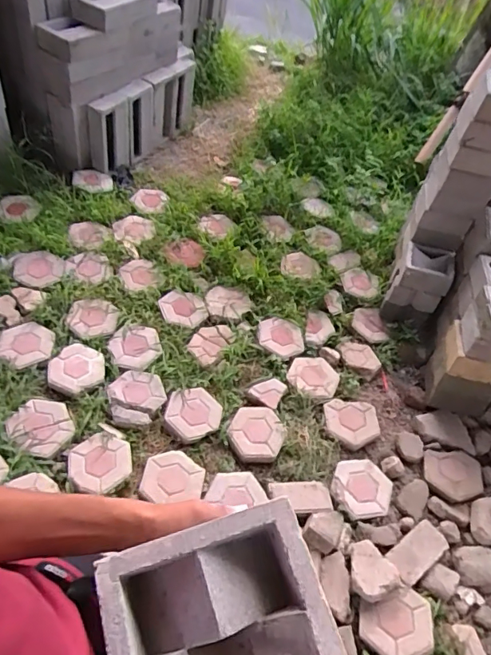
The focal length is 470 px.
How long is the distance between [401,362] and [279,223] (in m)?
0.898

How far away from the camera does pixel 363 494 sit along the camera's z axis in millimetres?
1606

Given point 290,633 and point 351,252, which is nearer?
point 290,633

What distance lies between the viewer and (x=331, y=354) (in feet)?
6.528

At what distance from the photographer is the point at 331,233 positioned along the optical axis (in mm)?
2453

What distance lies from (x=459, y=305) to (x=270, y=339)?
31.27 inches

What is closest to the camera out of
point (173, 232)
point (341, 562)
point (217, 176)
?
point (341, 562)

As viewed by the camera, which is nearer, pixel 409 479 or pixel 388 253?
pixel 409 479

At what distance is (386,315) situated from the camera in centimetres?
214.7

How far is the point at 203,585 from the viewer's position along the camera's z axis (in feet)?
1.442

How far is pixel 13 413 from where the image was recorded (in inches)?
62.08

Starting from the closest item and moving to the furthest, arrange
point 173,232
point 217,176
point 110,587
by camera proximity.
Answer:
point 110,587 → point 173,232 → point 217,176

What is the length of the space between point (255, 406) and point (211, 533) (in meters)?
1.326

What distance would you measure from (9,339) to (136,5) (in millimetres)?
1696

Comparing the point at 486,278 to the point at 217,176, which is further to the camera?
the point at 217,176

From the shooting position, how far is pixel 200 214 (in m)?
2.324

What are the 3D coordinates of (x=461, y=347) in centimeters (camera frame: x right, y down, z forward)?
(77.1, 7.3, 168.7)

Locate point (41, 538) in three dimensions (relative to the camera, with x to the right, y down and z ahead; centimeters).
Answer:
(-20.1, 20.9, 45.6)

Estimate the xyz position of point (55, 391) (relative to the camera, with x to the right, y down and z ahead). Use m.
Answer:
(-0.682, 0.230, 1.659)

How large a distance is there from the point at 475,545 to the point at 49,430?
4.826ft

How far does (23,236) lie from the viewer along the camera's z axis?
6.388ft

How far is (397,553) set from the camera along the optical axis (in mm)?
1531

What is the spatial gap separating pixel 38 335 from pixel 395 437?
1.412 metres
